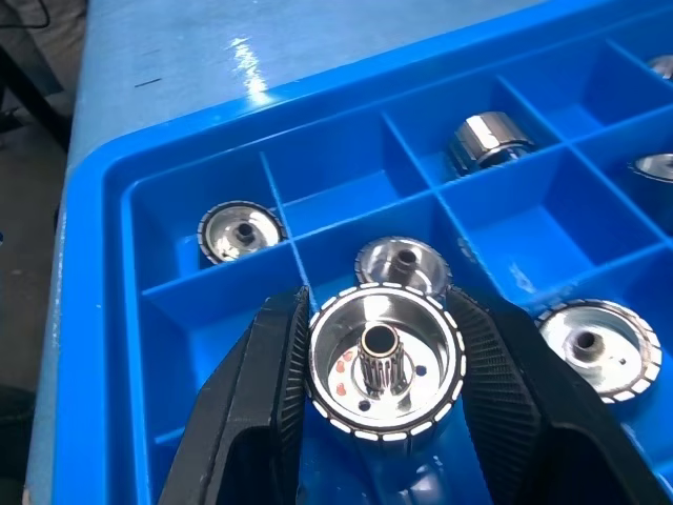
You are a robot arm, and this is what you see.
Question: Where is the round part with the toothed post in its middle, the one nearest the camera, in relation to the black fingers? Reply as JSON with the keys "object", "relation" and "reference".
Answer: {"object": "round part with toothed post", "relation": "between", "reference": "black gripper fingers"}

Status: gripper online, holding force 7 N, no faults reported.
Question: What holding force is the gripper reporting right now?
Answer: 7 N

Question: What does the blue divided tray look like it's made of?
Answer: Plastic, by the look of it

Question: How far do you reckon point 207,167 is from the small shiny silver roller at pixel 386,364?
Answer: approx. 11.9 cm

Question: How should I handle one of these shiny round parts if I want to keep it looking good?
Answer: Hold it gently by its outer rim and avoid knocking it against the other parts.

